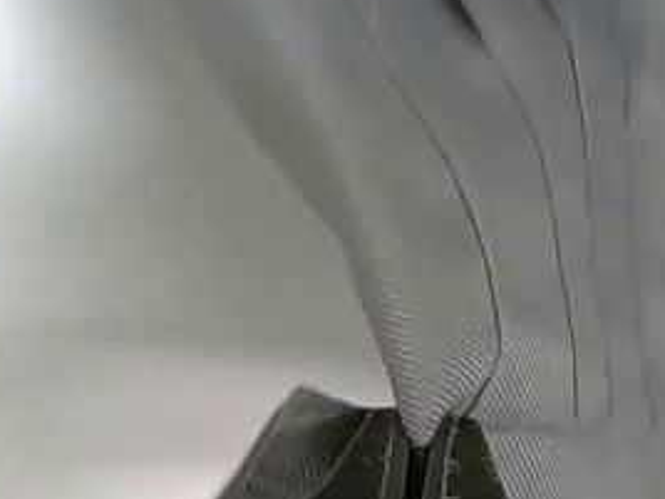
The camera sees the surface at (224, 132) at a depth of 0.290 m.
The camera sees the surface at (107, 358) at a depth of 0.296 m.
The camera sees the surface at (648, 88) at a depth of 0.288 m.
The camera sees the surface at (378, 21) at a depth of 0.260 m.
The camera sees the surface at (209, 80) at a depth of 0.284 m.
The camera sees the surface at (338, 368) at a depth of 0.326 m.
